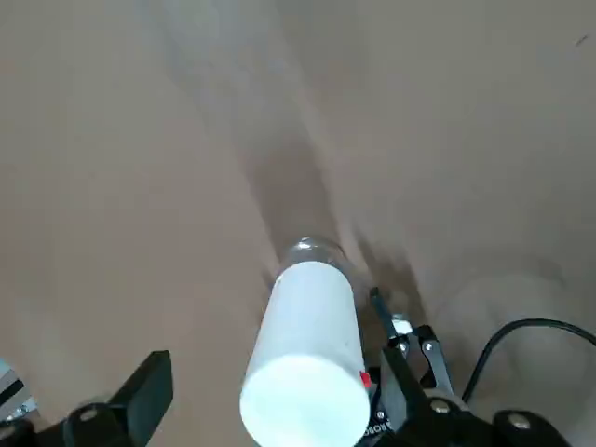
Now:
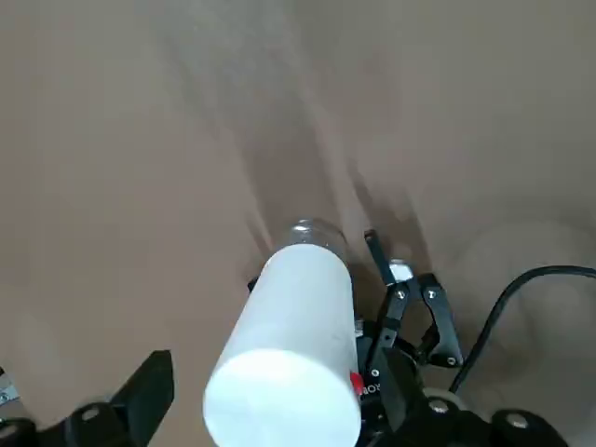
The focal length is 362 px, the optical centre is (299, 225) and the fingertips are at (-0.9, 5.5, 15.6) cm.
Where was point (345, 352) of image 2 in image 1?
[354, 355]
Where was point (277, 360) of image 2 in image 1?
[301, 363]
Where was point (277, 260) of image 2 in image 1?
[287, 275]
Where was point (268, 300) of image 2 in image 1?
[286, 312]
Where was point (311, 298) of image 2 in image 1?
[323, 310]
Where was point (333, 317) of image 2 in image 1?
[342, 326]
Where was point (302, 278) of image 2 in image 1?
[313, 293]
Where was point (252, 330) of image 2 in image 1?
[277, 339]
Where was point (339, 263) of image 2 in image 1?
[342, 278]
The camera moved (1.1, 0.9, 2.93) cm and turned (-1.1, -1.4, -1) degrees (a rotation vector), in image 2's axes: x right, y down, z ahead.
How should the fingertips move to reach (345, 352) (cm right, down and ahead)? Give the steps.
In image 1: (354, 355)
Lens distortion: small
With the camera's turn undone = (354, 355) rotated by (1.1, 1.4, 1) degrees = (360, 349)
Disparity in x = 360 - 345 = 15 px
Pixels from centre = 360 - 299 = 61 px
Depth = (focal length * move right - pixels from centre * move ahead) / disparity = (362 * 1.1 - 61 * 2.93) / 15 = (398.2 - 178.73) / 15 = 219.47 / 15 = 14.6 cm
Right of the camera = (x - centre x) * depth / focal length = (345 - 299) * 14.6 / 362 = 1.9 cm
Down from the camera = (y - centre y) * depth / focal length = (352 - 225) * 14.6 / 362 = 5.1 cm
From the fingertips = (right, down, depth) - fingertips = (1.9, 5.1, 14.6) - (-0.9, 5.5, 15.6) = (2.8, -0.4, -1.0) cm
Would the fingertips close on that exact spot? maybe
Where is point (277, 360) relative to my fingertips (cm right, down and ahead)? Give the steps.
In image 1: (301, 363)
Lens distortion: small
With the camera's turn undone = (301, 363) rotated by (1.1, 1.4, 1) degrees = (307, 355)
Disparity in x = 307 - 277 = 30 px
Pixels from centre = 307 - 299 = 8 px
Depth = (focal length * move right - pixels from centre * move ahead) / disparity = (362 * 1.1 - 8 * 2.93) / 30 = (398.2 - 23.44) / 30 = 374.76 / 30 = 12.5 cm
Right of the camera = (x - centre x) * depth / focal length = (277 - 299) * 12.5 / 362 = -0.8 cm
Down from the camera = (y - centre y) * depth / focal length = (360 - 225) * 12.5 / 362 = 4.7 cm
From the fingertips = (right, down, depth) - fingertips = (-0.8, 4.7, 12.5) - (-0.9, 5.5, 15.6) = (0.1, -0.8, -3.1) cm
Would the fingertips close on that exact spot? maybe
